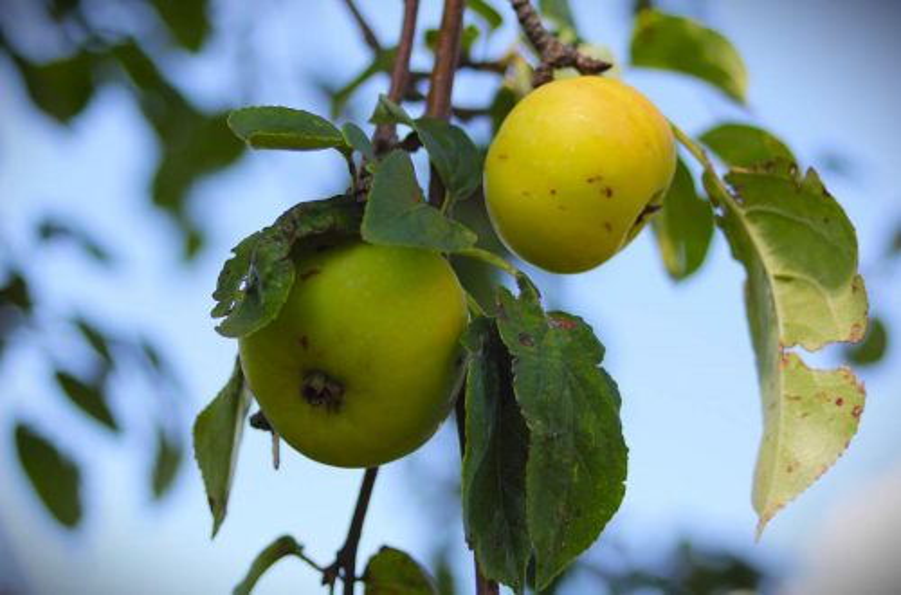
To fit around the yellow apple at (361, 354), the fingers should spread 6.4 cm.
Of the yellow apple at (361, 354) and the green leaf at (795, 314), the one in front from the camera's view is the yellow apple.
The green leaf at (795, 314) and the yellow apple at (361, 354) sit about 16.3 cm from each other.
